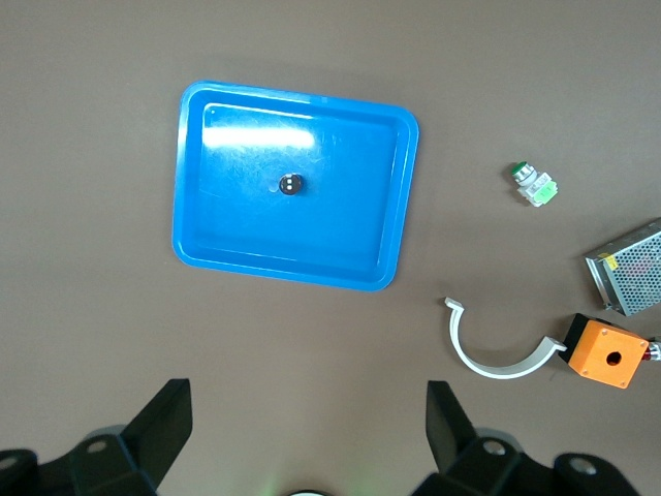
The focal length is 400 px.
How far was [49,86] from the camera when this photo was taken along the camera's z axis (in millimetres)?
576

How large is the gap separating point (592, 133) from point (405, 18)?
31.0 centimetres

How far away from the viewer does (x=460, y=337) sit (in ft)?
2.072

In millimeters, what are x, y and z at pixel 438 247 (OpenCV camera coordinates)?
(158, -8, 605)

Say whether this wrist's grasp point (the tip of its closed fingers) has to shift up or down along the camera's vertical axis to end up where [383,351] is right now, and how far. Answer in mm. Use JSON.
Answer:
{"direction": "down", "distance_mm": 97}

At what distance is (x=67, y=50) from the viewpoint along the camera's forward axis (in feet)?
1.855

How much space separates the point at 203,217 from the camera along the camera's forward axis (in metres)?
0.607

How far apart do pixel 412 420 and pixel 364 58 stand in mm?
566

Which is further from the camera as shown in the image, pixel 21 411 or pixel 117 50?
pixel 21 411

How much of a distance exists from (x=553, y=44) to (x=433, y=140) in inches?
7.95

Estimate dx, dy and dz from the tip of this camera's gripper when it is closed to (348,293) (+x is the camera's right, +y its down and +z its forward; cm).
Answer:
(3.3, 0.2, 46.0)

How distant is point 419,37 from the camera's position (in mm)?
547

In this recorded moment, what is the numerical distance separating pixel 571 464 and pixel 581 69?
615 millimetres

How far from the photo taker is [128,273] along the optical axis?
0.629 m

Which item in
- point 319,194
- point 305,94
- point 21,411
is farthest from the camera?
point 21,411

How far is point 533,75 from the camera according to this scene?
55.2 cm

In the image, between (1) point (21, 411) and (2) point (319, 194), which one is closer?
(2) point (319, 194)

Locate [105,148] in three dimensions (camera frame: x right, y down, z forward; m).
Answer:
(-0.339, -0.155, 0.591)

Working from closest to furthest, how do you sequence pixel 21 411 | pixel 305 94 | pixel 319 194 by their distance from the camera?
1. pixel 305 94
2. pixel 319 194
3. pixel 21 411

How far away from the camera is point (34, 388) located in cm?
67.4

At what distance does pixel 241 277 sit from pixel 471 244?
356 mm

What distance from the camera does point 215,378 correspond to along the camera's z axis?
0.660m

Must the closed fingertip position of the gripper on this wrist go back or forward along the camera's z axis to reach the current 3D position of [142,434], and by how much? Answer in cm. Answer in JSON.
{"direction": "back", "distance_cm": 4.9}

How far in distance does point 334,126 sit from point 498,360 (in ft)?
1.459

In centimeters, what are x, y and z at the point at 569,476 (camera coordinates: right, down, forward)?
(5.5, 5.2, 9.2)

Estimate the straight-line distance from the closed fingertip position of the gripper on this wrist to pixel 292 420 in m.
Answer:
0.555

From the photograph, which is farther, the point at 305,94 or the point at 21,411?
the point at 21,411
